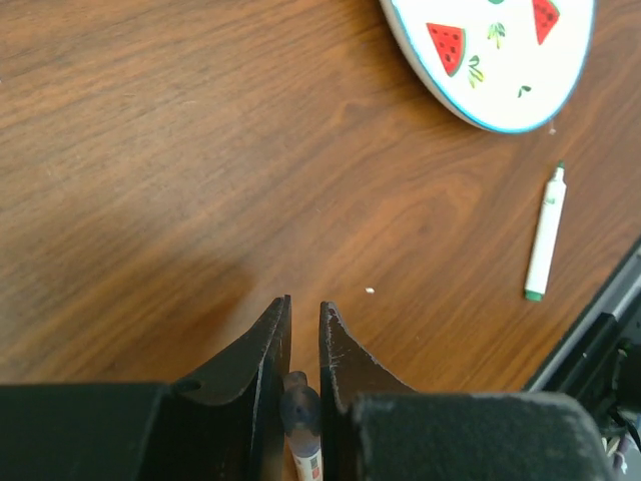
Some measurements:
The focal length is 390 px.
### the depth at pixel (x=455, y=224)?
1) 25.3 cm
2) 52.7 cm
1

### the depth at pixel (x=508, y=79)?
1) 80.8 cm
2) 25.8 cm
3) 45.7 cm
2

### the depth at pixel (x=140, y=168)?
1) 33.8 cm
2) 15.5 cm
2

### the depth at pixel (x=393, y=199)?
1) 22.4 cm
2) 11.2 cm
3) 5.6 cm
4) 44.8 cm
1

